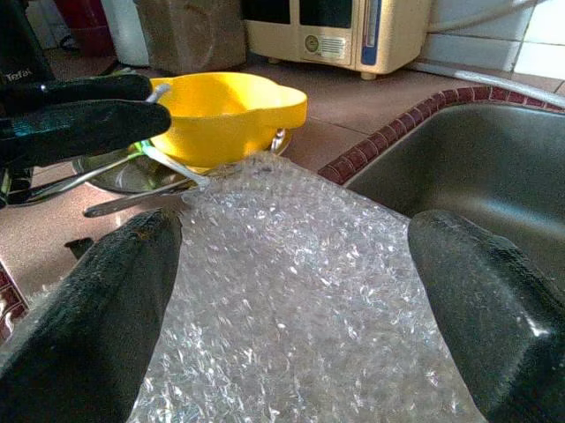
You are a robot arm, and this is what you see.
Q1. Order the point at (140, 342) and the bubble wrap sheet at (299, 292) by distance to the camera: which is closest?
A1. the point at (140, 342)

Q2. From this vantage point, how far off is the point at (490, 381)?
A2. 6.5 centimeters

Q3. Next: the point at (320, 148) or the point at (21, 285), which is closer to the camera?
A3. the point at (21, 285)

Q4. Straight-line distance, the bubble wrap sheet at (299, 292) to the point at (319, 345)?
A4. 2.4 centimeters

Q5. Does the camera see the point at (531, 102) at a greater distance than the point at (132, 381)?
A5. yes

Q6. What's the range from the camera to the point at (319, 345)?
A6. 12.3 centimeters

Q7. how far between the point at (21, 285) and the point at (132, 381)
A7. 17.0 centimeters

